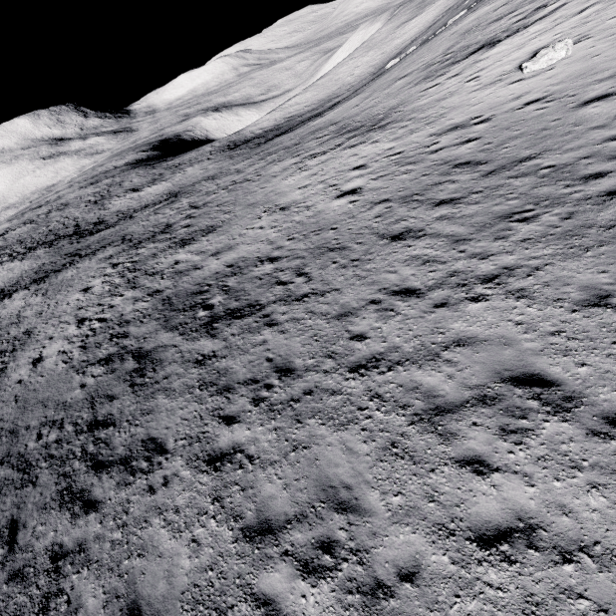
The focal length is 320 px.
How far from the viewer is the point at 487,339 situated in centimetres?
707

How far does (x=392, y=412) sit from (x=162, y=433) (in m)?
6.55

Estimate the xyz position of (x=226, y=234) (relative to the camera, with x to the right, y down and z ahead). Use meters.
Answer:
(-5.13, -4.63, 20.18)

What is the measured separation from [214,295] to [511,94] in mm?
16974

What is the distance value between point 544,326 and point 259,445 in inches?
268

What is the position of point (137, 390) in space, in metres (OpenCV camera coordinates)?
(-6.06, 2.91, 11.25)

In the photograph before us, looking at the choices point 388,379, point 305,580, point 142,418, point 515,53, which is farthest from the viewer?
point 515,53

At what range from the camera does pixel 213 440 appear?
8178 mm

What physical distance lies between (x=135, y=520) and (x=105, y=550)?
0.77 m

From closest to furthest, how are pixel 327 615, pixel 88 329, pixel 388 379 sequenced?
pixel 327 615, pixel 388 379, pixel 88 329

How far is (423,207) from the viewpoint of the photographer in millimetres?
12195

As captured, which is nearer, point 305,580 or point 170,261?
point 305,580

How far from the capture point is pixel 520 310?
7242 millimetres

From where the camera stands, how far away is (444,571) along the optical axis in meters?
4.62

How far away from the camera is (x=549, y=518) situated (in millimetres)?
4568

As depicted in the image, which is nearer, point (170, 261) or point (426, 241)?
point (426, 241)

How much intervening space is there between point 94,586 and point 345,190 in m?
17.1

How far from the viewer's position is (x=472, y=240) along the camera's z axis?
9.62 m

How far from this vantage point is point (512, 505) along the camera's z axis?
4.84 metres

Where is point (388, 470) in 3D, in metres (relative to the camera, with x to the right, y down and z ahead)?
(1.50, 3.05, 5.95)

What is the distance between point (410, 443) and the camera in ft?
20.2

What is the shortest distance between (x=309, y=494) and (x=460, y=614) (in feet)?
9.33

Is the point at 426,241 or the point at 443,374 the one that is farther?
the point at 426,241
